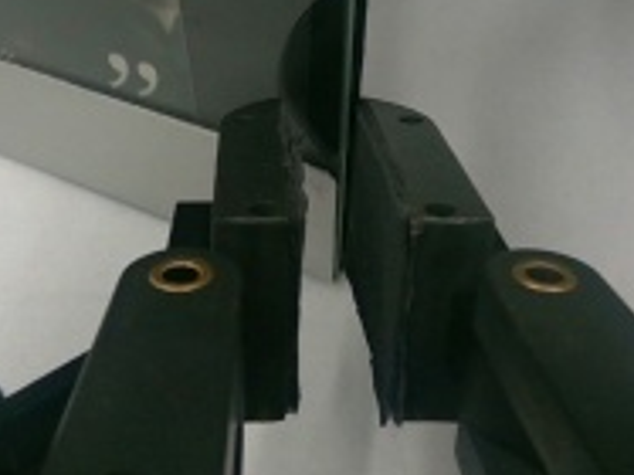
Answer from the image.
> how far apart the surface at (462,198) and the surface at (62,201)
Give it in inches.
3.6
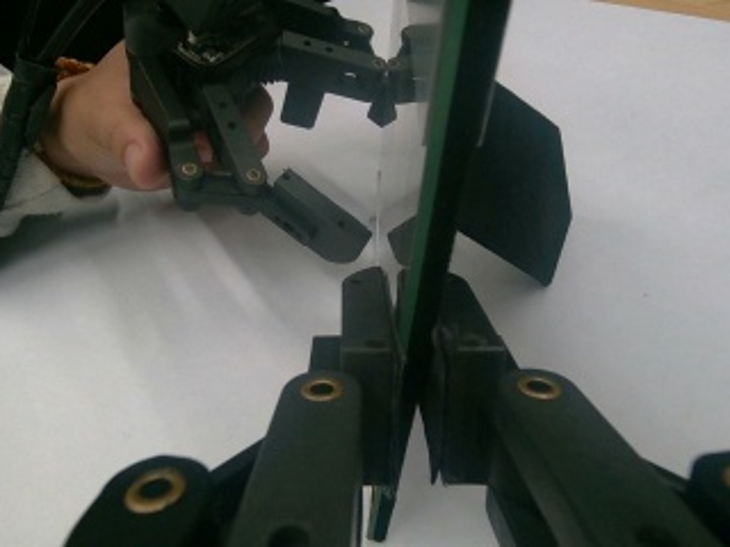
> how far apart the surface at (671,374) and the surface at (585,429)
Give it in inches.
5.3
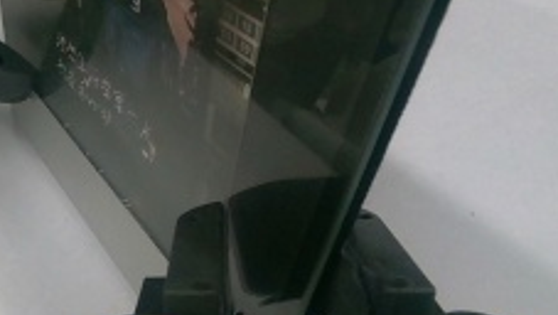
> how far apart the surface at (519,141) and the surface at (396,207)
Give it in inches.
2.4
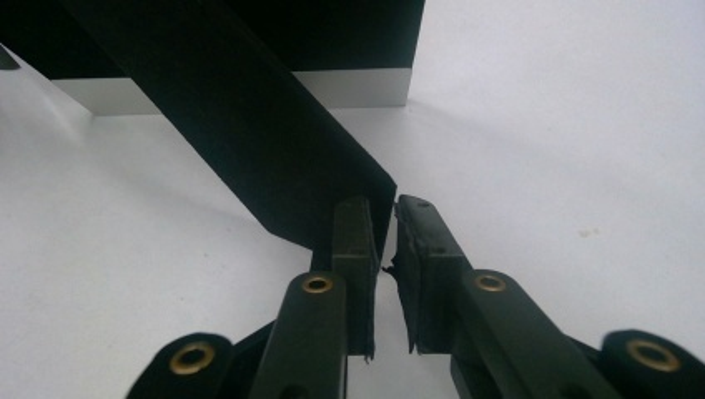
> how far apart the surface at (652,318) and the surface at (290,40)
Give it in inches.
6.6
